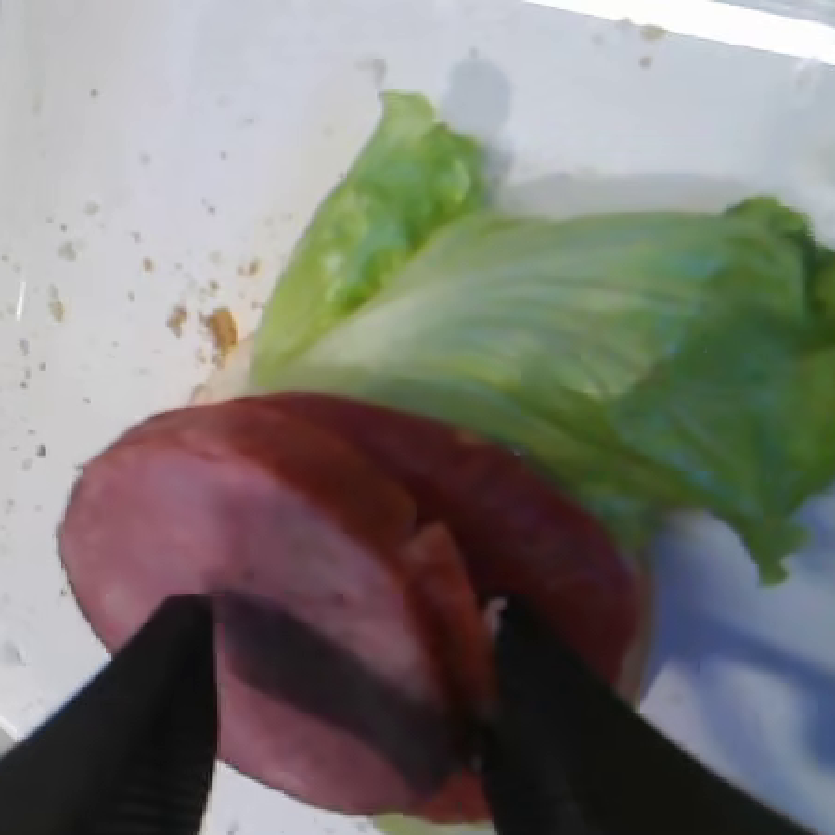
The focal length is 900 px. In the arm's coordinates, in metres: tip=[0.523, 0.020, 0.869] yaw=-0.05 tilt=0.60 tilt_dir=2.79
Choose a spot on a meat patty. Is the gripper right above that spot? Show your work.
Meat patty: pixel (234, 578)
Where the gripper would land: (347, 668)
Error right in the image ~ -0.009 m
Error up in the image ~ 0.015 m
Image right, in the arm's axes = (cos(yaw), sin(yaw)) = (cos(-0.05), sin(-0.05)) = (0.999, -0.050)
Image up, in the arm's axes = (-sin(yaw), cos(yaw)) = (0.050, 0.999)
Move = error right * image right + error up * image up = -0.009 * (0.999, -0.050) + 0.015 * (0.050, 0.999) = (-0.008, 0.015) m
Target = tip + move = (0.523, 0.020) + (-0.008, 0.015) = (0.515, 0.035) m
Distance to move = sqrt((-0.008)**2 + 0.015**2) = 0.017 m
Lined up (within 0.02 m)? 0.017 < 0.02, so yes
